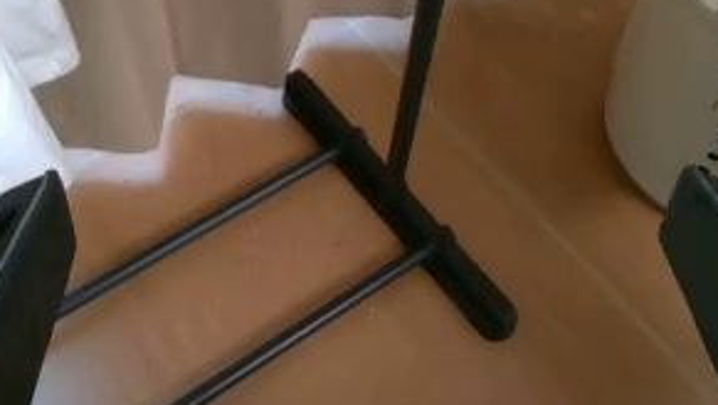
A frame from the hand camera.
Distance of the point at column 440, row 235 from the lens?
Answer:
89.1 centimetres.
Measure how far the point at column 482, row 151 and the point at column 482, row 72 are from each other.
Answer:
About 12.8 centimetres, straight-line.
What's the distance from my viewpoint to the point at column 482, row 72?
Answer:
Estimated at 106.9 centimetres.
The point at column 442, row 62 is how far from the camera?
Answer:
Approximately 107.3 centimetres.
